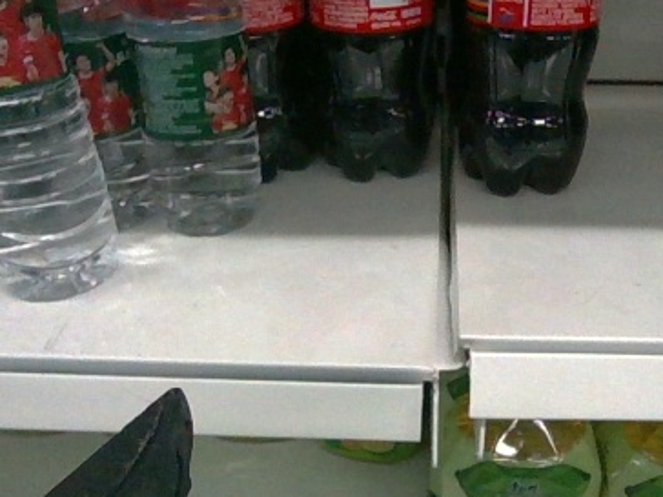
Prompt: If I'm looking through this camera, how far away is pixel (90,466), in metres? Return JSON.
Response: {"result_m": 0.087}

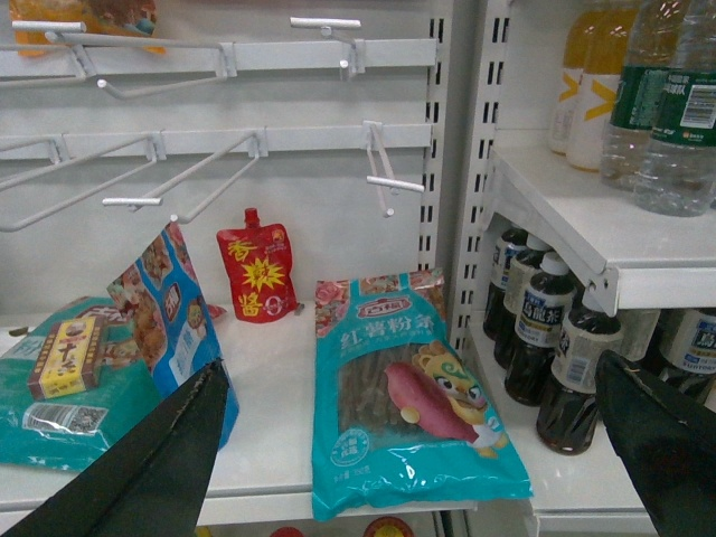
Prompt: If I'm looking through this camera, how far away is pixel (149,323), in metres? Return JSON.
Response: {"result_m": 0.373}

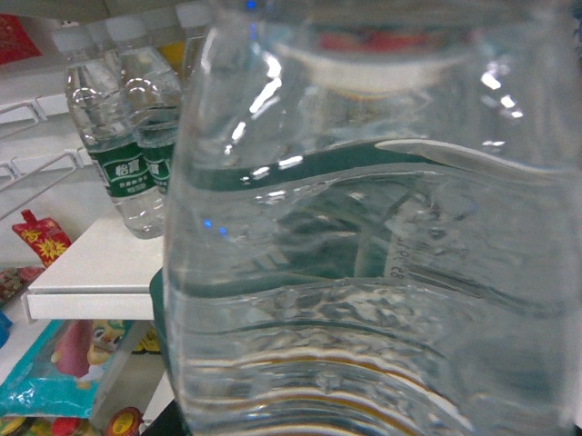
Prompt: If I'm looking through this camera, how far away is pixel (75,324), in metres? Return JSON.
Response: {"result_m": 0.617}

